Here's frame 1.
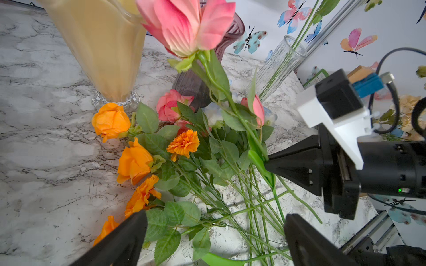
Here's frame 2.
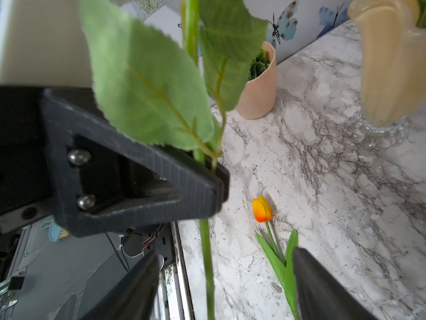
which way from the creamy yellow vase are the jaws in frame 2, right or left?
left
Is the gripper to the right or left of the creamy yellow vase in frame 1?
right
